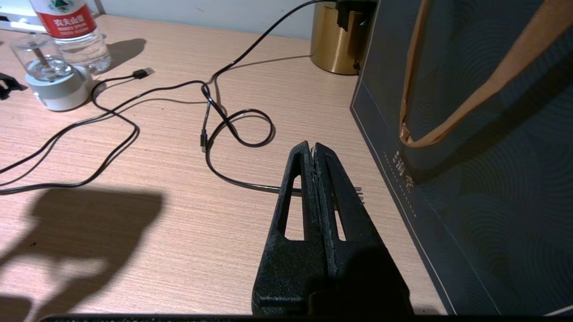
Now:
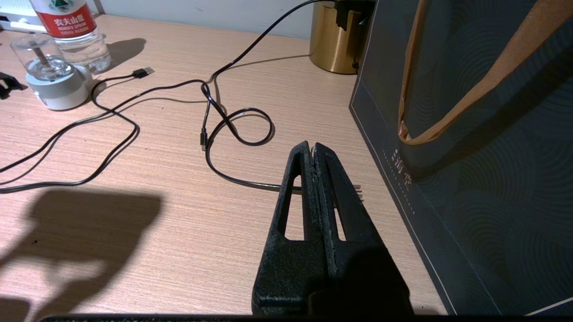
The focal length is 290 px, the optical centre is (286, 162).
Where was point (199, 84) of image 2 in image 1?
[200, 85]
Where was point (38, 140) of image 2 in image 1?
[37, 141]
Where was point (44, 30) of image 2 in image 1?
[43, 30]
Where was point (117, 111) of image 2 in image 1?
[117, 111]
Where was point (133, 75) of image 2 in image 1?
[133, 75]
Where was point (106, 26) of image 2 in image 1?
[106, 26]
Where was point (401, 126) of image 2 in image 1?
[402, 128]
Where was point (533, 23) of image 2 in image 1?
[538, 26]
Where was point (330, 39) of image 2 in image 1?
[331, 40]
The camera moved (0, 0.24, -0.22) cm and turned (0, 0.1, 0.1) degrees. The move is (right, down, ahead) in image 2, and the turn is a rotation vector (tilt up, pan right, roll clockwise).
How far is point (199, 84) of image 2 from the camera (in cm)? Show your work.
Same point in image 1: (200, 85)
Lens distortion: small
Corrected for the turn = (200, 85) rotated by (0, -0.1, -0.1) degrees = (199, 85)
Shift in y = 85 - 84 = 1 px, too small to triangulate
Depth ≈ 48.3 cm
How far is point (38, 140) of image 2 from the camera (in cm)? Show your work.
Same point in image 1: (37, 141)
Lens distortion: small
Corrected for the turn = (37, 141) rotated by (0, -0.1, -0.1) degrees = (36, 141)
Shift in x = 36 - 38 = -2 px, too small to triangulate
Depth ≈ 38.0 cm
